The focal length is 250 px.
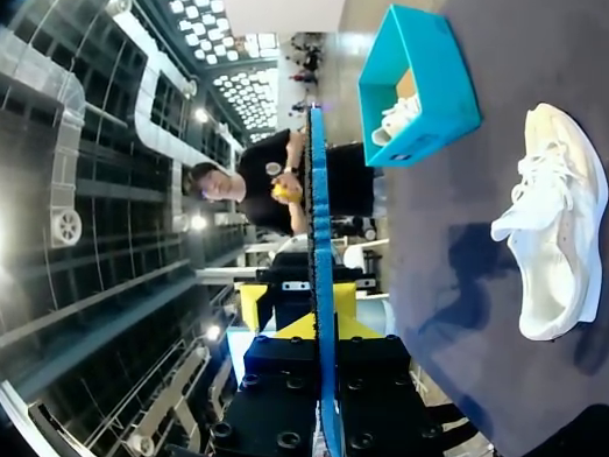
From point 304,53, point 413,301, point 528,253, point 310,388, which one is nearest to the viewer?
point 310,388

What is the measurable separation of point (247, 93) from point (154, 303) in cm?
673.2

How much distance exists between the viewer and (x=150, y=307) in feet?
16.071

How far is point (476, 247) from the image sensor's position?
1.310 ft

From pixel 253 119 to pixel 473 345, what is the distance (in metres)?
8.305

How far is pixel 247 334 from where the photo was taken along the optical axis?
6.347 feet

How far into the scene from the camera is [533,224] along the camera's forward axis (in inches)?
5.26

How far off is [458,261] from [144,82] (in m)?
6.676

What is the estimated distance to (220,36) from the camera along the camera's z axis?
16.957 feet

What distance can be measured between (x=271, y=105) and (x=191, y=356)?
8.281 m

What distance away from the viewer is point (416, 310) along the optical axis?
69.2cm

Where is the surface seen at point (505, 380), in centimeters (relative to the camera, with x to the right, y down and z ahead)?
(35.5, 28.5, 26.5)

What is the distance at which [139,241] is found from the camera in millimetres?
5087

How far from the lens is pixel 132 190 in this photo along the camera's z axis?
4.764 meters

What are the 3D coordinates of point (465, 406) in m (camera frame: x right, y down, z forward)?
(0.362, 0.427, 0.368)

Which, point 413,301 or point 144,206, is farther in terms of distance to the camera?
point 144,206

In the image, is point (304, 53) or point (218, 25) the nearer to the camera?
point (218, 25)

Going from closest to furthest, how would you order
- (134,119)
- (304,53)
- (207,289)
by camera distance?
(134,119), (304,53), (207,289)

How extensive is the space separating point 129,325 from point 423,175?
5.895 metres

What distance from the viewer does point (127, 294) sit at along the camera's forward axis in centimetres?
455.3

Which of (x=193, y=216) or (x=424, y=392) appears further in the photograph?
(x=193, y=216)

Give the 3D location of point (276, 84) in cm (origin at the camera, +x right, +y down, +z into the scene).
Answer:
(-97.9, -451.7, 676.8)

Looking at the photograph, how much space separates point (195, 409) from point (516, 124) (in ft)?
28.744
